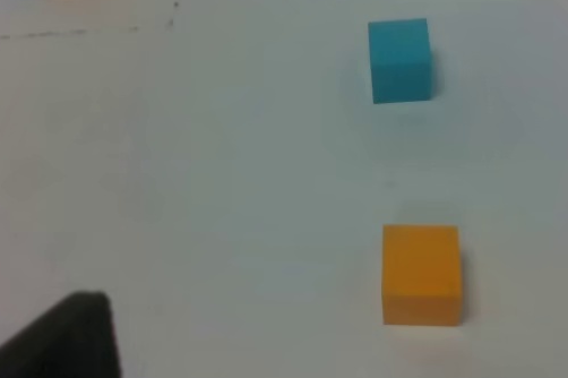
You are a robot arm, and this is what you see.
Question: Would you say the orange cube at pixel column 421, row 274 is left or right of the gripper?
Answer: right

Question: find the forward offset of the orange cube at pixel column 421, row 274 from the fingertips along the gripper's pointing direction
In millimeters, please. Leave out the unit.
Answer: 194

